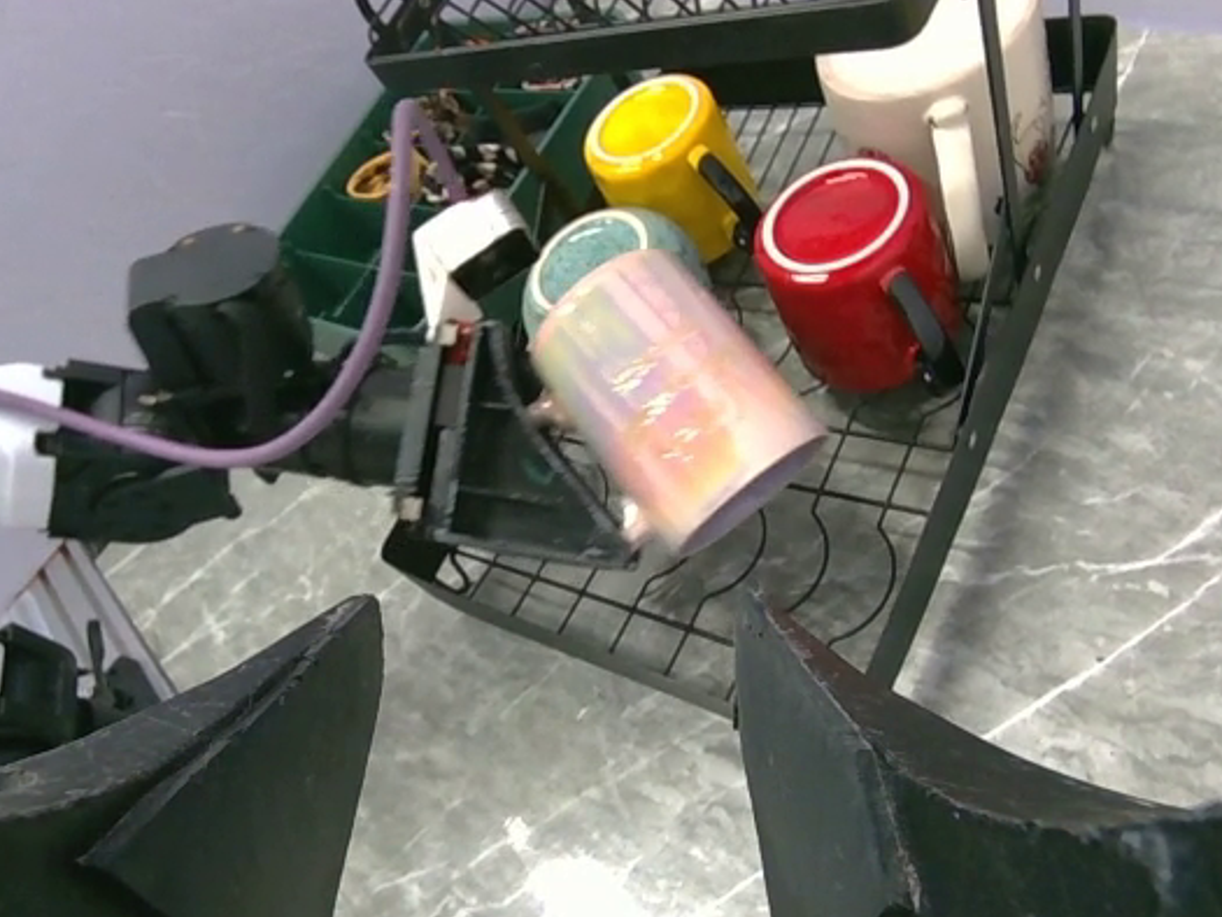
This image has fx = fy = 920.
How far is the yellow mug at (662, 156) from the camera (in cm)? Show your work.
Physical span ≈ 11.4 cm
Edge pixels: (629, 88), (714, 259)
Span in pixels = √((714 − 629)² + (259 − 88)²) = 191 px
Depth = focal length × physical span / span in pixels = 920 × 11.4 / 191 = 54.9 cm
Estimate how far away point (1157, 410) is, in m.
0.43
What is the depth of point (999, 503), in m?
0.45
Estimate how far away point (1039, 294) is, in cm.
45.1
